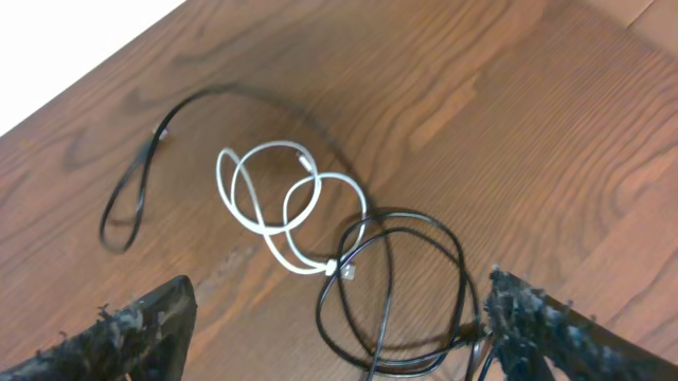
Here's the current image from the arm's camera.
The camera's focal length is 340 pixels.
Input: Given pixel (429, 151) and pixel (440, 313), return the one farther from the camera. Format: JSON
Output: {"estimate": "pixel (429, 151)"}
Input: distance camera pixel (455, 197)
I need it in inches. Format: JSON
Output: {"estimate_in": 13.2}
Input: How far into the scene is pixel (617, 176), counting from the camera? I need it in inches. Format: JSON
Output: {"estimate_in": 12.9}
